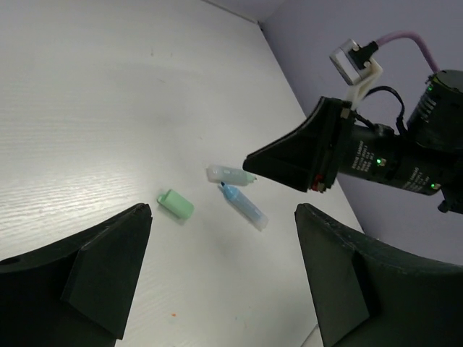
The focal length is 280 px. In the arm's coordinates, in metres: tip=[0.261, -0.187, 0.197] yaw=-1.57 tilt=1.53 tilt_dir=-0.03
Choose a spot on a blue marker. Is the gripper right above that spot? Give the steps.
Blue marker: pixel (232, 193)
Where the gripper would land: (96, 283)
Error right in the image: about 0.156 m
Error up in the image: about 0.160 m
Image right, in the arm's axes = (cos(yaw), sin(yaw)) = (cos(-1.57), sin(-1.57)) = (0.001, -1.000)
Image up, in the arm's axes = (-sin(yaw), cos(yaw)) = (1.000, 0.001)
Move = error right * image right + error up * image up = 0.156 * (0.001, -1.000) + 0.160 * (1.000, 0.001) = (0.160, -0.156) m
Goal = tip + move = (0.261, -0.187) + (0.160, -0.156) = (0.421, -0.343) m
Length of the move = sqrt(0.160^2 + (-0.156)^2) = 0.223 m
Lined up (within 0.02 m)? 0.223 >= 0.02, so no
